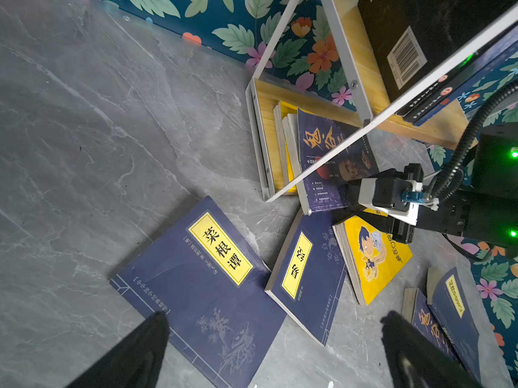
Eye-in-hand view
what sideways move puts the gripper in line with the navy books, in cm? Left: 7.2 cm.
If I'm looking through this camera, how far away is the navy books, in cm? 26.0 cm.
